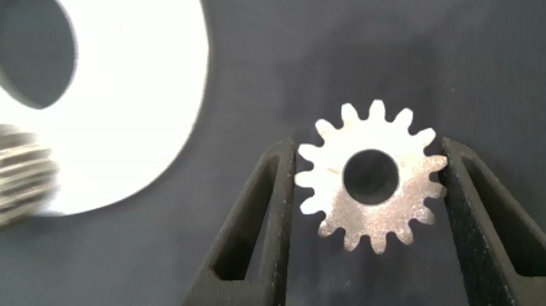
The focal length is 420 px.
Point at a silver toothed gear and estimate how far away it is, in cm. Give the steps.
Pixel: (378, 220)
Edges: (365, 234), (378, 101)
Apparent span = √((378 - 365)² + (234 - 101)²) = 134 px
Actual span ≈ 3.5 cm
Depth = focal length × actual span / apparent span = 420 × 3.5 / 134 = 11.0 cm
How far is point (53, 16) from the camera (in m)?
0.162
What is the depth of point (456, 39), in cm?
15.1
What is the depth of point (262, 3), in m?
0.154
